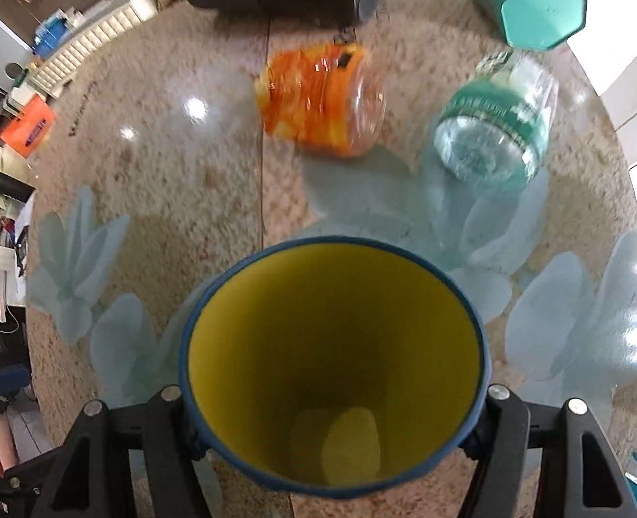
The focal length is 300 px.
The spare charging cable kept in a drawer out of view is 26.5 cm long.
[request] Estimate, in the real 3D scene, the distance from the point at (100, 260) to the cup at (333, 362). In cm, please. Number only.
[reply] 21.3
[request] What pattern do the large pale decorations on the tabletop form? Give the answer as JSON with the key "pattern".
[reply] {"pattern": "flowers"}
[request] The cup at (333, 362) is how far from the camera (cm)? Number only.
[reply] 11.9
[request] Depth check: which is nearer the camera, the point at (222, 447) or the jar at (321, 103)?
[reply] point at (222, 447)
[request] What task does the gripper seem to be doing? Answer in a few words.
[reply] Holding or moving a cup
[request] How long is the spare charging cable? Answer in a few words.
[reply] 26.5 cm
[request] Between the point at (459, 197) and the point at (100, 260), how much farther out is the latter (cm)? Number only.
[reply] 3.3
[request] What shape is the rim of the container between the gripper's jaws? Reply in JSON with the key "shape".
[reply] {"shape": "round"}
